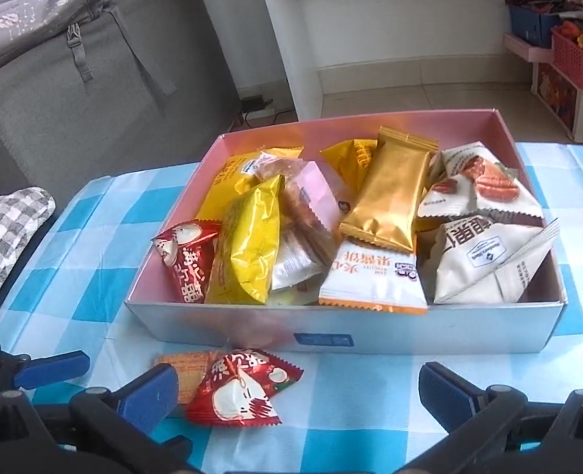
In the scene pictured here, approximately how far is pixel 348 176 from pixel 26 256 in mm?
382

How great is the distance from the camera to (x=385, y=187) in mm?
221

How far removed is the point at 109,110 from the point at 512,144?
0.61 metres

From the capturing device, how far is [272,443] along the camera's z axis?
190mm

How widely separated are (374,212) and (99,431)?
0.18m

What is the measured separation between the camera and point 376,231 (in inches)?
8.10

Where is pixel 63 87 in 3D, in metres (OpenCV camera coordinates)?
(-0.347, -0.238, 0.493)

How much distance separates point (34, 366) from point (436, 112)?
352 mm

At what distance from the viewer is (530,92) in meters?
1.02

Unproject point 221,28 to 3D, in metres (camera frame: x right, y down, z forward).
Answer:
(-0.213, -0.645, 1.061)

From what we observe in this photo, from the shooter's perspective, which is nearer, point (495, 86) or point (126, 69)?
point (126, 69)

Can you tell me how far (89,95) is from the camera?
549 mm

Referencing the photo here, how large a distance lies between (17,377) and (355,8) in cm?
120.6

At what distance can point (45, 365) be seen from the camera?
20.1 cm

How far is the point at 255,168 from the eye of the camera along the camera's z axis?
30.1cm

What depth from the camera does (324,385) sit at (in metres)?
0.21

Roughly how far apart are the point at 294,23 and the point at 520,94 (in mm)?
732

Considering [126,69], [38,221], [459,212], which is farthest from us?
[126,69]

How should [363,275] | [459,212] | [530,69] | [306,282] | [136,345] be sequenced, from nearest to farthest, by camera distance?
[363,275] < [459,212] < [306,282] < [136,345] < [530,69]

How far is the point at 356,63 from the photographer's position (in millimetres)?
1153

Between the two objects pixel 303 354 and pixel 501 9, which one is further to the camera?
pixel 501 9

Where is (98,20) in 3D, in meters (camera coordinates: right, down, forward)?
(-0.337, -0.391, 0.547)
